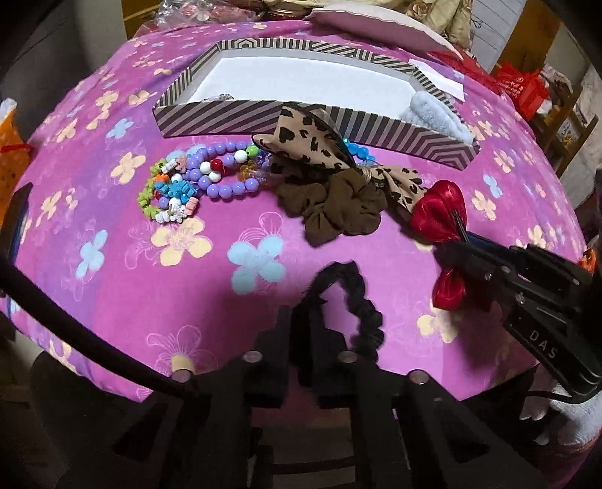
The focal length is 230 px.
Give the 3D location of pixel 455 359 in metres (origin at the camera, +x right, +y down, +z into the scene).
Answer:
(0.112, 0.078, 0.128)

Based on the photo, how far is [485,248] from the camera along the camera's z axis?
0.424 feet

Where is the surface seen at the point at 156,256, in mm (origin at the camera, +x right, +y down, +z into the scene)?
(-97, 3, 134)

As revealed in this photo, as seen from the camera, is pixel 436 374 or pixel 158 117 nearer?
pixel 436 374

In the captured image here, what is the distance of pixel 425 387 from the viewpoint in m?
0.061

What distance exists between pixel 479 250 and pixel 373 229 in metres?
0.078

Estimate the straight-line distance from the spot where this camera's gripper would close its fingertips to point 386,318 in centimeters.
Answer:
5.5

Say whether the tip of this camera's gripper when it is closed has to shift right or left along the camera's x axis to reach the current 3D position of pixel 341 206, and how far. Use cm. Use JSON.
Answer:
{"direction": "right", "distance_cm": 2.3}

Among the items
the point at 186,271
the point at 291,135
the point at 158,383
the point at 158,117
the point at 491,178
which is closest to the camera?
the point at 158,383

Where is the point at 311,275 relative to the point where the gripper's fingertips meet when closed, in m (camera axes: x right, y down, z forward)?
(0.006, -0.020, 0.012)

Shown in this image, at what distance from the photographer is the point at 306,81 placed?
0.239m

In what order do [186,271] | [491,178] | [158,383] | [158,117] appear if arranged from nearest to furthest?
1. [158,383]
2. [186,271]
3. [158,117]
4. [491,178]

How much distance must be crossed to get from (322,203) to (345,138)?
9.5 centimetres

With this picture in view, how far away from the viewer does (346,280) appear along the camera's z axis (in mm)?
142

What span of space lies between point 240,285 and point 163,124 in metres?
0.169

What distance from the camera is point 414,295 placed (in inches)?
5.68

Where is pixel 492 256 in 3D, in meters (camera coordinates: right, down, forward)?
(0.123, 0.003, 0.112)

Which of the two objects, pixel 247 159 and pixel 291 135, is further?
pixel 247 159

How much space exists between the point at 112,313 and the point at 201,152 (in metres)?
0.134

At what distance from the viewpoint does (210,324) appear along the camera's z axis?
123 mm

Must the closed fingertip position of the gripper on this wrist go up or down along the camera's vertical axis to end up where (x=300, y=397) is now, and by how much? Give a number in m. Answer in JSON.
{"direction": "down", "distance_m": 0.048}

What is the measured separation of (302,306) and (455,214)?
12.5 cm

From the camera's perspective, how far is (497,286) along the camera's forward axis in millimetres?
103

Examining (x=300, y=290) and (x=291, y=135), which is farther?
(x=300, y=290)

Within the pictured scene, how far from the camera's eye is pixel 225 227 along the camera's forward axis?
0.148m

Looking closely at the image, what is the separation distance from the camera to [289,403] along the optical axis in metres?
0.110

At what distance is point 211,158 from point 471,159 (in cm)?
26.3
